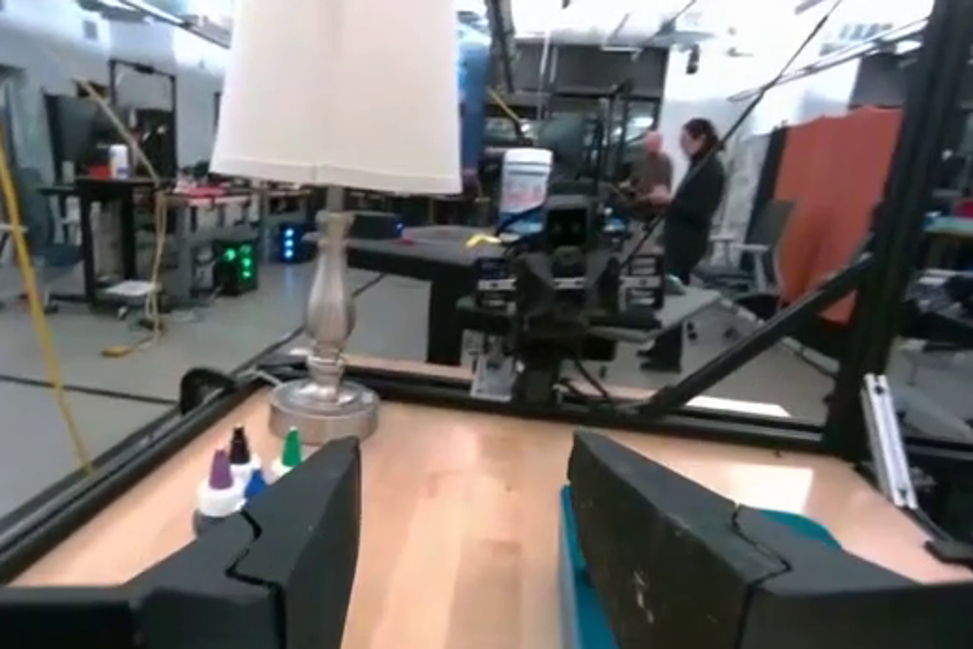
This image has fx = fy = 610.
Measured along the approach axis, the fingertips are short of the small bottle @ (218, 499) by 21 cm.
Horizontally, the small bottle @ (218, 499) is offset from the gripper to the left.
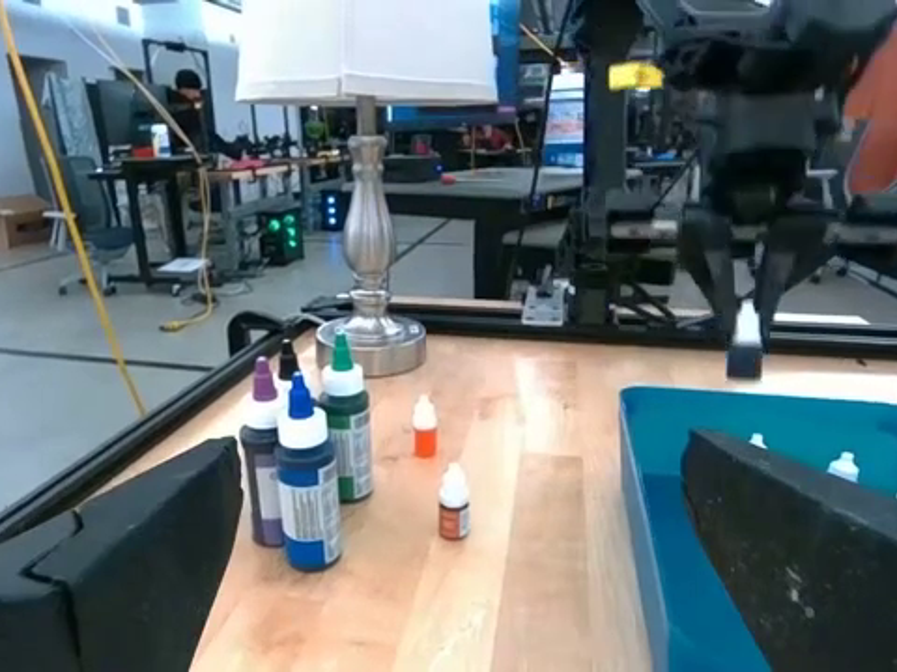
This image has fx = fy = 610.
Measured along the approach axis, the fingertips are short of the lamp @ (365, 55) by 42 cm.
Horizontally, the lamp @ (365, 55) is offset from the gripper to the left.
